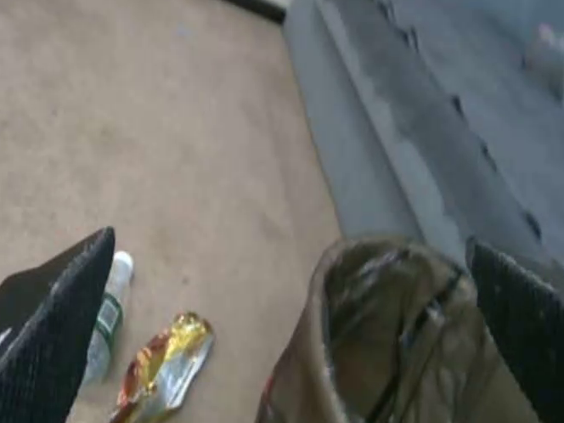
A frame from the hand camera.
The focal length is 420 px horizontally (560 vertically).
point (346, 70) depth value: 96.9 cm
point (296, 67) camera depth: 127.0 cm
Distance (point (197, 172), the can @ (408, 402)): 49.2 cm
